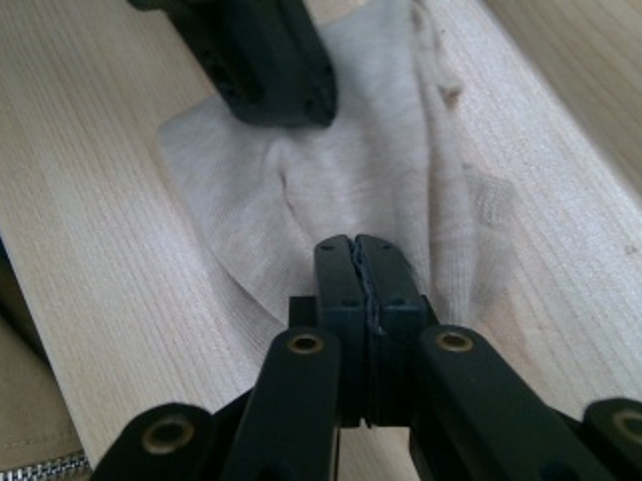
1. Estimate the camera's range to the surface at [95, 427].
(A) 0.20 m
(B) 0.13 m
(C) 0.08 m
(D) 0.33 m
(B)
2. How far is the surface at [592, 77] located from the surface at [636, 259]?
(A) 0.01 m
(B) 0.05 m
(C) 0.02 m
(B)
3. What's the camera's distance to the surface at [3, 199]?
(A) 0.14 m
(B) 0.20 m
(A)
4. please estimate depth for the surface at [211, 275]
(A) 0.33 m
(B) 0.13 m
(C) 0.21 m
(B)
